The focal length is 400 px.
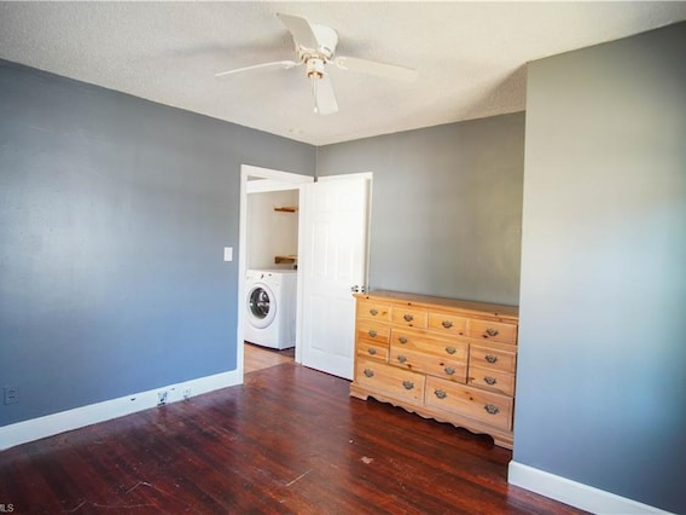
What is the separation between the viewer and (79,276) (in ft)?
9.27

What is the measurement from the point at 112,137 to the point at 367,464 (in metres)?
2.86

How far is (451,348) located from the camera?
2.95m

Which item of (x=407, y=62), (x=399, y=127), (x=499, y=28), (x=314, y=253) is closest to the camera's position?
(x=499, y=28)

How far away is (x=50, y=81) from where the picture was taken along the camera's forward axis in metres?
2.66

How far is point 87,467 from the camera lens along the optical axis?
2361mm

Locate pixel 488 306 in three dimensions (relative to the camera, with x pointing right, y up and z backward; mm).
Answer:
(1128, -379, -3092)

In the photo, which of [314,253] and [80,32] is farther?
[314,253]

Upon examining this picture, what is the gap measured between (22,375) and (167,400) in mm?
1018

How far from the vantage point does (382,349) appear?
3.37 m

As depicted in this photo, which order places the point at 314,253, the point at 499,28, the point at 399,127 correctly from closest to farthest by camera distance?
the point at 499,28, the point at 399,127, the point at 314,253

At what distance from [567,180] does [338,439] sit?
216 cm

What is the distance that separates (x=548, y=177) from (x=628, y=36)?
2.43ft

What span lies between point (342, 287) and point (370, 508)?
2.31 meters

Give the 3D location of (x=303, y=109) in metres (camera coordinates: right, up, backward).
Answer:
(-0.31, 1.18, -3.22)

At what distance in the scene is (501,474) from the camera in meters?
2.37

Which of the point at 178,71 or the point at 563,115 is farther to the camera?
the point at 178,71

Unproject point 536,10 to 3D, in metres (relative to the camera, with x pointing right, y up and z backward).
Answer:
(0.85, 1.09, -1.76)

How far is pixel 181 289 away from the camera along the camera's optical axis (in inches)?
133

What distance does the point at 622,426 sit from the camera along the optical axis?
1969mm

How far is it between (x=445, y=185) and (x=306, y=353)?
2305 mm

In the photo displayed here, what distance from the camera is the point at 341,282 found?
4134 mm

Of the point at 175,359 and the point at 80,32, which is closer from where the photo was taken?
the point at 80,32
